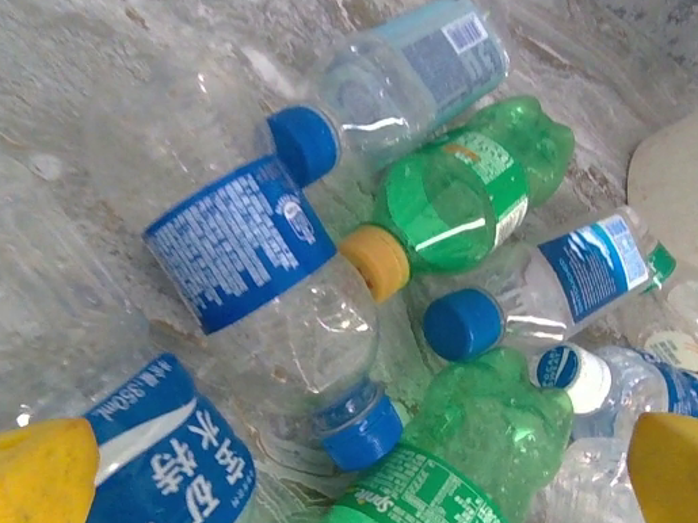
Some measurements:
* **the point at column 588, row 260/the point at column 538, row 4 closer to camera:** the point at column 588, row 260
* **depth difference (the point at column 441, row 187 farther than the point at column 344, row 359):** 44 mm
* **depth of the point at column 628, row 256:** 289 mm
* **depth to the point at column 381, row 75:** 222 mm
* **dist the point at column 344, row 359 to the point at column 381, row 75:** 120 mm
